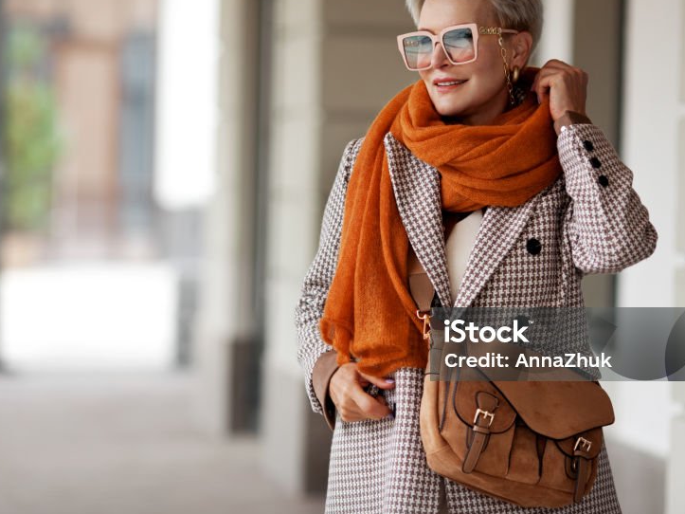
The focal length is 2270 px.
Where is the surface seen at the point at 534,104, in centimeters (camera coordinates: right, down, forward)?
(33, -26, 393)

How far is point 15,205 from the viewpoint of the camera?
2379 centimetres

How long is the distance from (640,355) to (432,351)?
3.03 m

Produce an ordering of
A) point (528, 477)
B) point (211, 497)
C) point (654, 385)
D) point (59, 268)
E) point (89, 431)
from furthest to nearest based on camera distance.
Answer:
point (59, 268) > point (89, 431) > point (211, 497) > point (654, 385) > point (528, 477)

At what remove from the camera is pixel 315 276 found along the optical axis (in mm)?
4242

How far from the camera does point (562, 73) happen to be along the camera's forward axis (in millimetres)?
3821

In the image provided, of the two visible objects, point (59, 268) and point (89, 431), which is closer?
point (89, 431)

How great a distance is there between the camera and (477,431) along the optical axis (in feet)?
11.8

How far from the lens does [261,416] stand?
12748 mm

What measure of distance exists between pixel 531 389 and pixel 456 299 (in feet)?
0.82

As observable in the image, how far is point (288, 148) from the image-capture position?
422 inches

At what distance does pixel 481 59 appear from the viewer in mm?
3784

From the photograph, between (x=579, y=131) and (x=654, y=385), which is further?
(x=654, y=385)

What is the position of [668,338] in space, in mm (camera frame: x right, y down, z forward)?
(990, 246, 6895)

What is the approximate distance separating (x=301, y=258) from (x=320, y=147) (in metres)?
0.61

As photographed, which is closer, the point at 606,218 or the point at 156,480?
the point at 606,218

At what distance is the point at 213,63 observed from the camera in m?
20.7

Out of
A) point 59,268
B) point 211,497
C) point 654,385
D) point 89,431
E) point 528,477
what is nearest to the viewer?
point 528,477

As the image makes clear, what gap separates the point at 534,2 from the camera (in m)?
3.92

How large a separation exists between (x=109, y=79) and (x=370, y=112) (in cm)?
1660

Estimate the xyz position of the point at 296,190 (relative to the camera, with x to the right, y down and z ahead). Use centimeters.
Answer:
(-21, -31, 1049)

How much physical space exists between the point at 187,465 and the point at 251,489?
867 millimetres

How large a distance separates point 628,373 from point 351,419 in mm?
3946
